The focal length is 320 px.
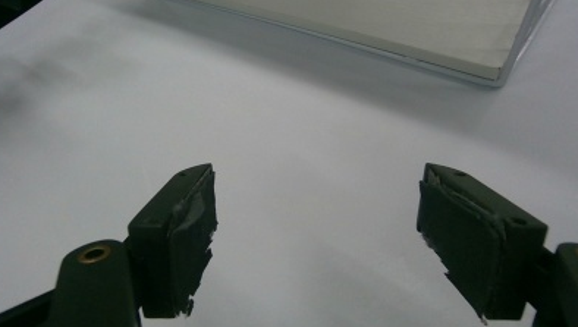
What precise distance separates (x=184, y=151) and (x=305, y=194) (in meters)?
0.104

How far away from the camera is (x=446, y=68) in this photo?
21.2cm

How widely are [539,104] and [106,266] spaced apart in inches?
9.06

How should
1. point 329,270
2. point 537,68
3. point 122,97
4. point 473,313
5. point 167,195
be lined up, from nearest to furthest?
point 167,195
point 473,313
point 329,270
point 537,68
point 122,97

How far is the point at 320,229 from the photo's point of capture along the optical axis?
0.183 m

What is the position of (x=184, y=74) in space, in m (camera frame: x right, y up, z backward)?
(-0.096, 0.082, -0.292)

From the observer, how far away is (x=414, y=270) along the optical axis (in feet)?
0.522

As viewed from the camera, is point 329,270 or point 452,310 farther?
point 329,270

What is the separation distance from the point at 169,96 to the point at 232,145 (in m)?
0.092

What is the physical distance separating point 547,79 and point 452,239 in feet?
0.582

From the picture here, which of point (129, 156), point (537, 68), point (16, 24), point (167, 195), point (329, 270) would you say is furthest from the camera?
point (16, 24)

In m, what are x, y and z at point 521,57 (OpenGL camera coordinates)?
(0.153, 0.069, -0.208)

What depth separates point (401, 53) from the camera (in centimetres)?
22.6

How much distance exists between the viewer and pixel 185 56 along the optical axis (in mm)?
305

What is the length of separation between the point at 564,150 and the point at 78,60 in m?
0.435

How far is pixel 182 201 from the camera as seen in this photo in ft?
0.253

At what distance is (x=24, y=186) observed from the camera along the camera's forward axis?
0.872ft

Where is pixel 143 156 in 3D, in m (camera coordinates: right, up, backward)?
(-0.114, 0.006, -0.250)

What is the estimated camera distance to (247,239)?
7.52 inches

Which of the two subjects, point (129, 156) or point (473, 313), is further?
point (129, 156)

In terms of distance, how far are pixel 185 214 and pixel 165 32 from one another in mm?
318

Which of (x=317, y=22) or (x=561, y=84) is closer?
(x=561, y=84)

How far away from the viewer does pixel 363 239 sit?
17.3 cm
